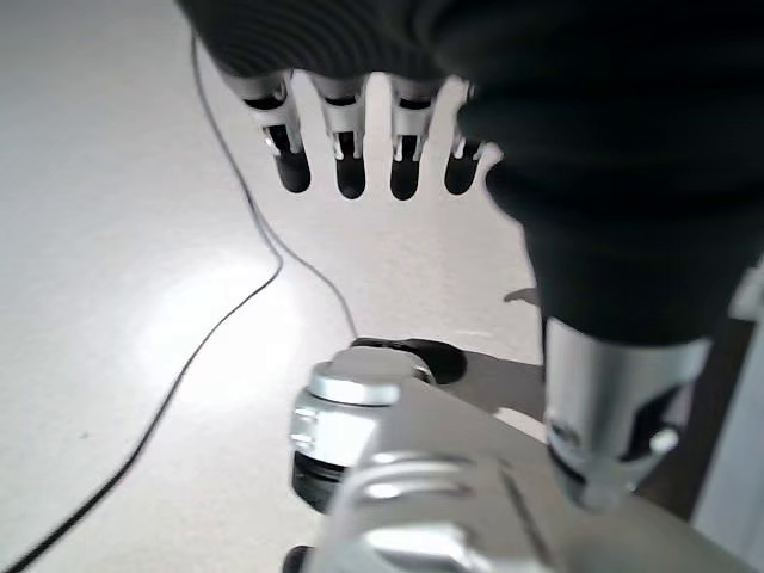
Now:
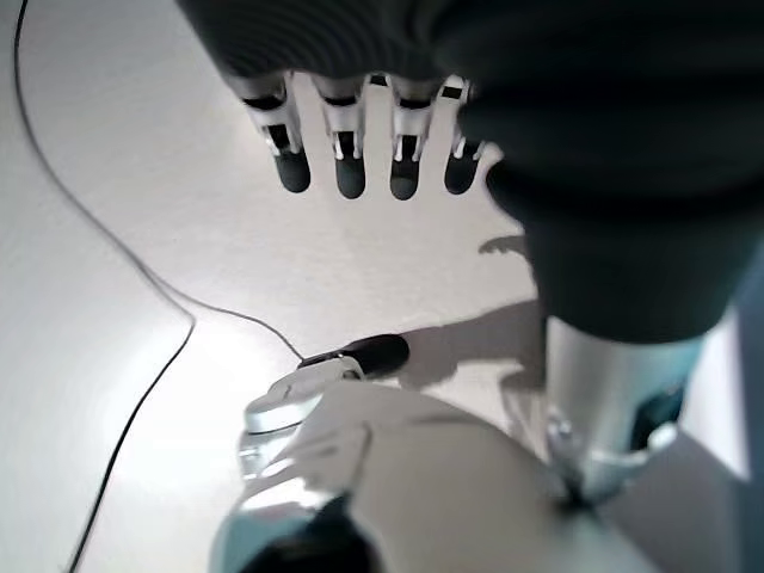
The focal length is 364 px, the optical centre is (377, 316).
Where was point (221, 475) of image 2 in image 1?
[259, 422]
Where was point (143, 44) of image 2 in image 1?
out of view
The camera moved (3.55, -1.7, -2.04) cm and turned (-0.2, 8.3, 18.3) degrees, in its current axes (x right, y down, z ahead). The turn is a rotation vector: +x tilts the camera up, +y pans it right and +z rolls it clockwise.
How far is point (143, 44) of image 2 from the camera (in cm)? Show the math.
In image 1: out of view, so can't triangulate
Estimated depth ≈ 70.8 cm
